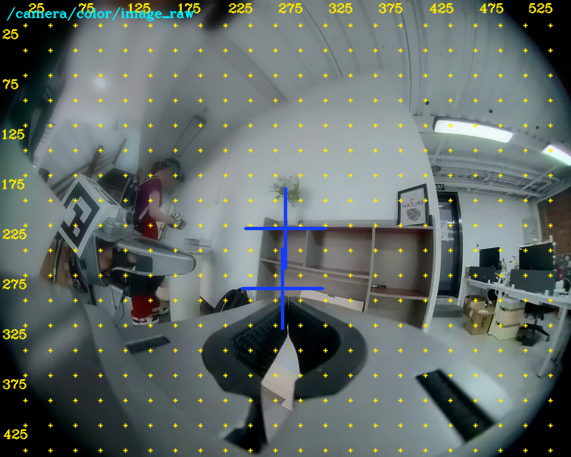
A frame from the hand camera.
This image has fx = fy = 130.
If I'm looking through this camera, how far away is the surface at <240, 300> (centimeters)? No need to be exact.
90 cm
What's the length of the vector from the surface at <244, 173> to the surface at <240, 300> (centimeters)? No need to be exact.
123 cm
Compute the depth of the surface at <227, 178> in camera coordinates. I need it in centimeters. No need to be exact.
157 cm
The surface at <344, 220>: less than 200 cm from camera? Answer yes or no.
yes
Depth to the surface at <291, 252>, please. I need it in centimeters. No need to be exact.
88 cm
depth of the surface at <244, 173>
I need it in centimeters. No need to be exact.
136 cm
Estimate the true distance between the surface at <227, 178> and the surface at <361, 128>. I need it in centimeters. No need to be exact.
154 cm
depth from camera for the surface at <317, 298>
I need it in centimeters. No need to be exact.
66 cm
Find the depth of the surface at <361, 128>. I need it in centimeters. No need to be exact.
75 cm
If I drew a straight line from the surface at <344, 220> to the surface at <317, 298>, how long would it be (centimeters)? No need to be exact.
45 cm
